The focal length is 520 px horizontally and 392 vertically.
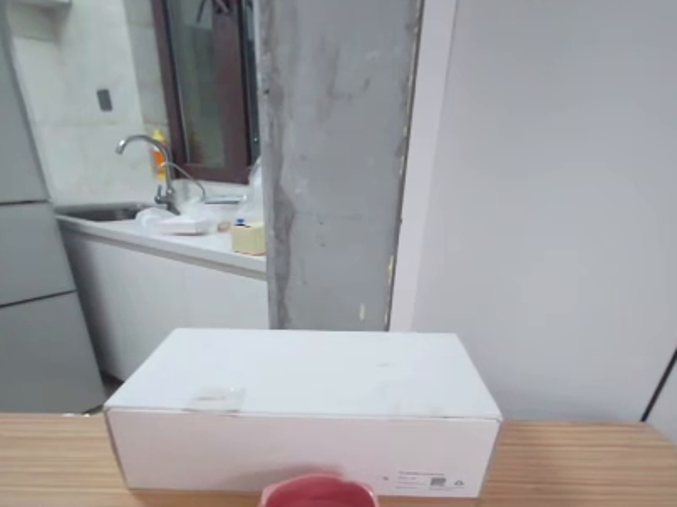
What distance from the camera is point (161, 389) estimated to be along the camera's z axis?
17.89 inches

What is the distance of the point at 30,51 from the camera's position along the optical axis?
2.456 m

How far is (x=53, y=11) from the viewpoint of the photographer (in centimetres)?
229.8

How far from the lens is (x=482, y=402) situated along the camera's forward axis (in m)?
0.435

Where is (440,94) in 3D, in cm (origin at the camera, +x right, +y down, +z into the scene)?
(12.4, -24.3, 73.8)

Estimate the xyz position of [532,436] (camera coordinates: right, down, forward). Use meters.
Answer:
(0.226, 0.277, 0.558)

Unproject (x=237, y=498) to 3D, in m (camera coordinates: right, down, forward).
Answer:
(-0.097, 0.310, 0.441)

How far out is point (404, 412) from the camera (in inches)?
16.55

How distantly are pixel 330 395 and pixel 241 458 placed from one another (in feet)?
0.368

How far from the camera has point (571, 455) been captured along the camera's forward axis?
0.522 meters

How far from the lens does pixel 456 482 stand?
0.435 m

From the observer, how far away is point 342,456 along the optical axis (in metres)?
0.425

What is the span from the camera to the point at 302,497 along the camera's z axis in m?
0.392
